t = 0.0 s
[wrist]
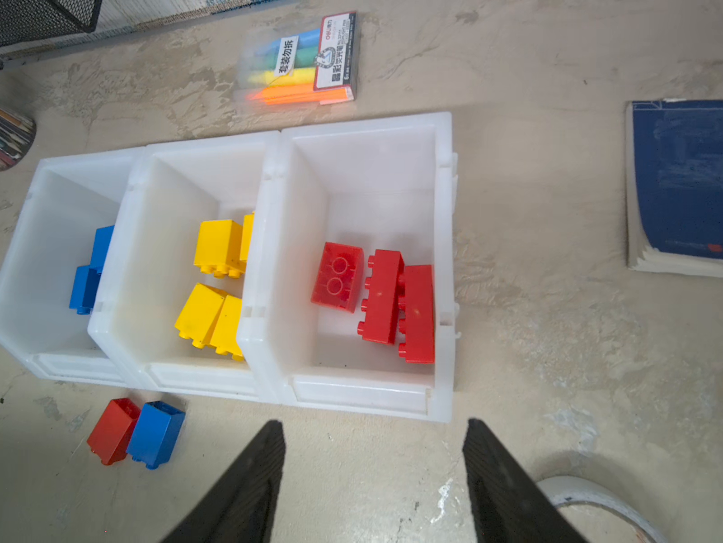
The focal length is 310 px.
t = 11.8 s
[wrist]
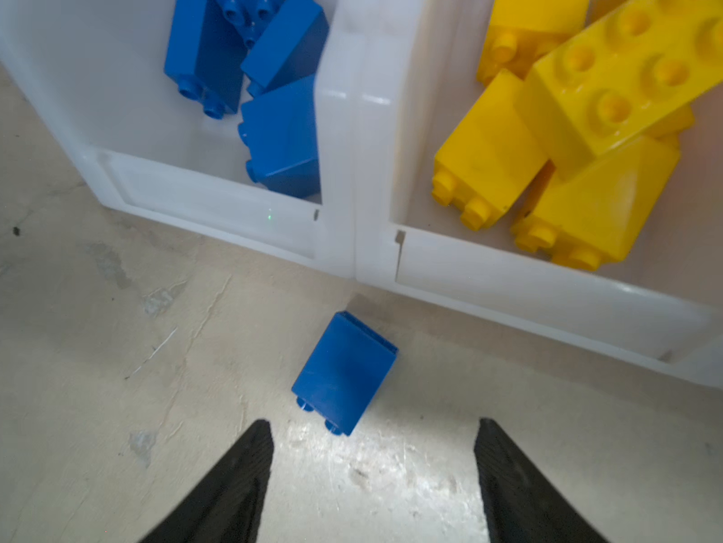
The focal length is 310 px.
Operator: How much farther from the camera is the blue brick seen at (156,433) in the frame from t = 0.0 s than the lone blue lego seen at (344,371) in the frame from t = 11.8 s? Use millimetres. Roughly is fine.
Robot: 124 mm
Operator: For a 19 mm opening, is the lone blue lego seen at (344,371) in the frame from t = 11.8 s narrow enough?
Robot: no
